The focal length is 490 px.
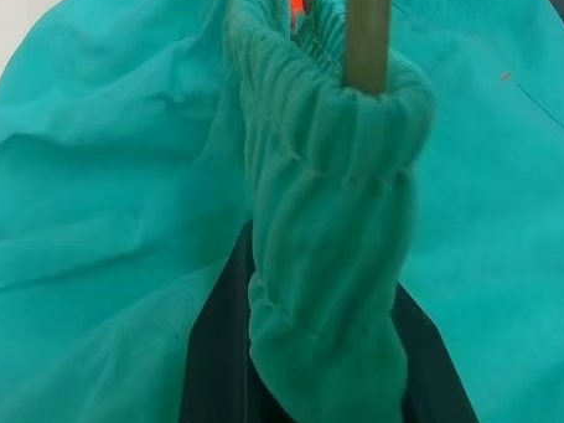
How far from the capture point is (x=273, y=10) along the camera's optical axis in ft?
0.233

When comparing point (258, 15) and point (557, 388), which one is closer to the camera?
point (258, 15)

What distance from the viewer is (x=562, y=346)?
0.105 meters

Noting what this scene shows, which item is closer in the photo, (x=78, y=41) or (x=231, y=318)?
(x=231, y=318)

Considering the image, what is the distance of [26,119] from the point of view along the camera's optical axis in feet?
0.460

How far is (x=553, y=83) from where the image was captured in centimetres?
13.5

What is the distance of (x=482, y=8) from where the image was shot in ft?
0.456

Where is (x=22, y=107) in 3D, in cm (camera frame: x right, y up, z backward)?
(-8.0, 3.2, -14.3)

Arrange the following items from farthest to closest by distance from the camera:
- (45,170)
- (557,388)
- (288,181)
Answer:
(45,170)
(557,388)
(288,181)

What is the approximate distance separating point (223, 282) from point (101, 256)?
0.069 metres

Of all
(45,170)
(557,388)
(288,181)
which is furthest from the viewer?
(45,170)

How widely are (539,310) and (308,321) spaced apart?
71 millimetres

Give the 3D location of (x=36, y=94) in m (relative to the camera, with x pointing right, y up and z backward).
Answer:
(-0.078, 0.037, -0.148)

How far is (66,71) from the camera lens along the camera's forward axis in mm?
148

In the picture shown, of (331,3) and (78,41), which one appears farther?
(78,41)

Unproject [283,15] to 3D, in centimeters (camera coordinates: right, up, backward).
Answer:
(0.0, 3.0, -7.2)

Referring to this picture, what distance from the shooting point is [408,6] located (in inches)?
5.51

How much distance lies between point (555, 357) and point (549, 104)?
0.066 metres

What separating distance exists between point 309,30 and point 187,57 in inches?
2.68

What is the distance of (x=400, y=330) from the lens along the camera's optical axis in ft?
0.210

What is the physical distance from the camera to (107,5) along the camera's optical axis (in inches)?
6.17

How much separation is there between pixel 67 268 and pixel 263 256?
0.279 ft

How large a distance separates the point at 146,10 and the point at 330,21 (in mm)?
98
